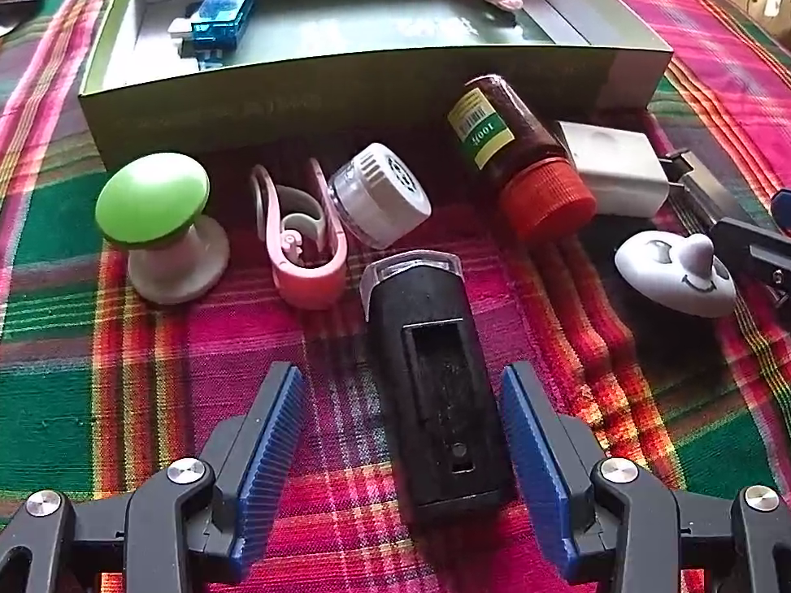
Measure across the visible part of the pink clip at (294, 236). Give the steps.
Real span ≈ 2.2 cm
Opposite edges: (265, 245), (340, 222)
Span in the image = √((340 − 265)² + (245 − 222)²) = 78 px
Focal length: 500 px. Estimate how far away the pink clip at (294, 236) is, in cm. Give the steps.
Distance from the camera = focal length × real span / span in the image = 500 × 2.2 / 78 = 14.1 cm
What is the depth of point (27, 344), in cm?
12.3
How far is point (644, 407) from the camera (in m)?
0.131
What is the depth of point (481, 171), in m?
0.156
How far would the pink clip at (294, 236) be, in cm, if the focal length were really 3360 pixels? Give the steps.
Distance from the camera = focal length × real span / span in the image = 3360 × 2.2 / 78 = 94.8 cm
